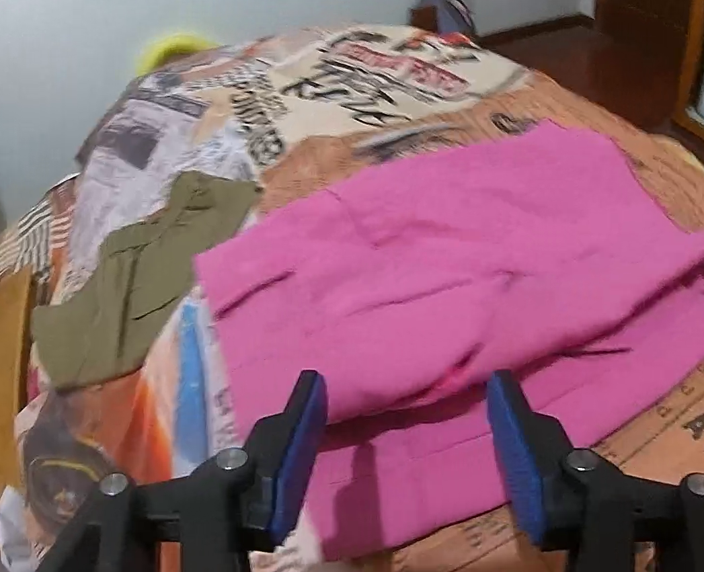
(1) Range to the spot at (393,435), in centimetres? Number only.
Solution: 16.1
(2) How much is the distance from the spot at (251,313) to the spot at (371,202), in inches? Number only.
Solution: 3.9
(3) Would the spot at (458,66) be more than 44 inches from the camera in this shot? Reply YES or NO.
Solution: NO
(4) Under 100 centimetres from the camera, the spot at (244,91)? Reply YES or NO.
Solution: YES
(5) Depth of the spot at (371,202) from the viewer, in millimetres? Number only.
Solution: 245
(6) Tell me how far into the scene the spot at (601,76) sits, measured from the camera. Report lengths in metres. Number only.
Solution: 1.406
